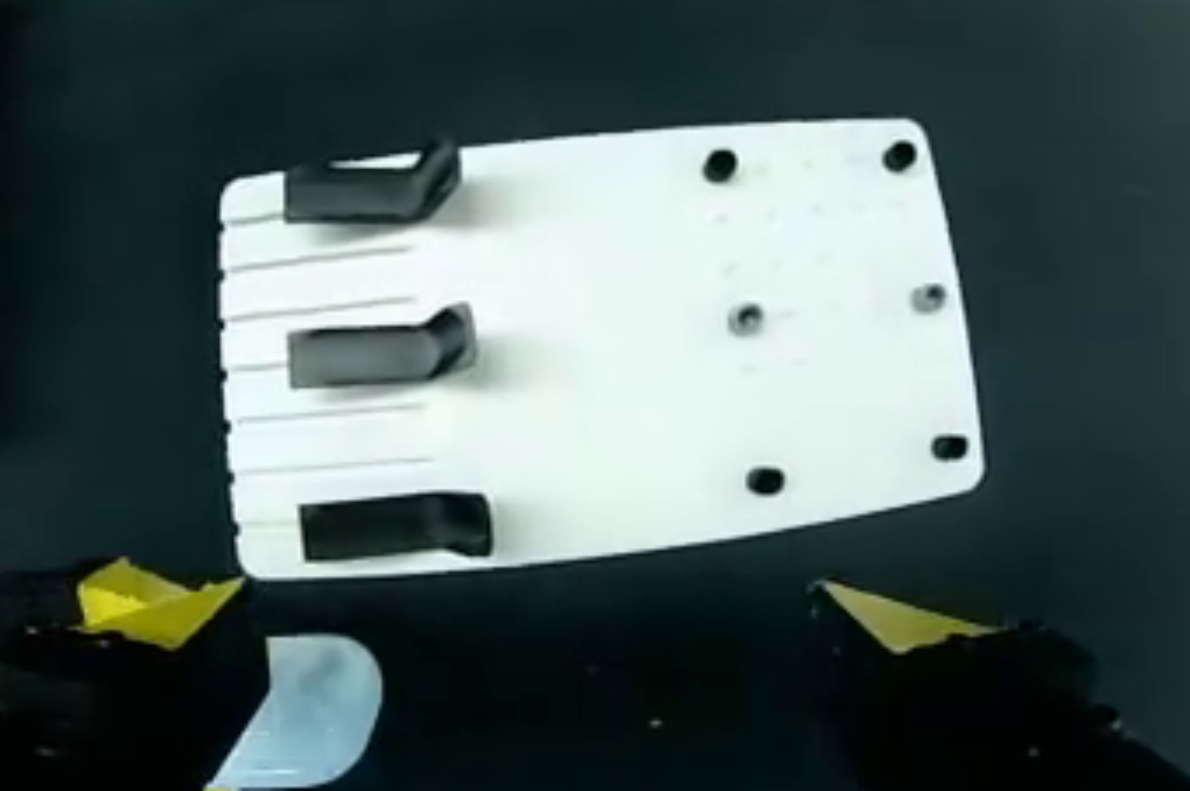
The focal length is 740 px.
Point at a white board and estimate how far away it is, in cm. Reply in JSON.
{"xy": [610, 421], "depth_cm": 26.6}
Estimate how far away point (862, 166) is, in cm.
28.0
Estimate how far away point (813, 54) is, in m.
0.297
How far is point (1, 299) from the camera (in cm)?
28.6
